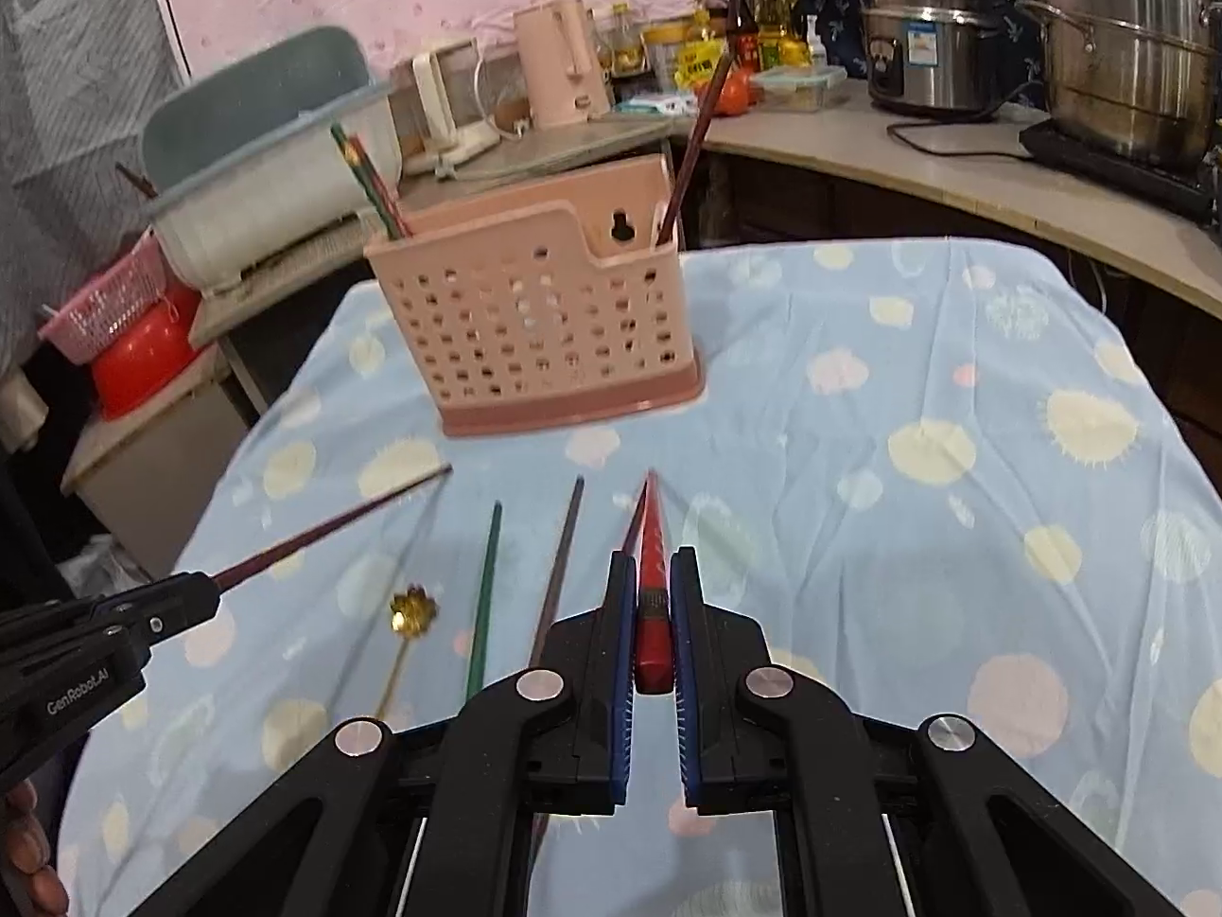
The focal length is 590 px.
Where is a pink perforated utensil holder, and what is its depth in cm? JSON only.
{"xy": [537, 304], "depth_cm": 33.6}
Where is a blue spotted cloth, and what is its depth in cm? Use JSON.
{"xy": [926, 467], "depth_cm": 29.6}
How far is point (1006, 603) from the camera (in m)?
0.225
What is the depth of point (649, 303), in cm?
34.4
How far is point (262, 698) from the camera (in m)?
0.248
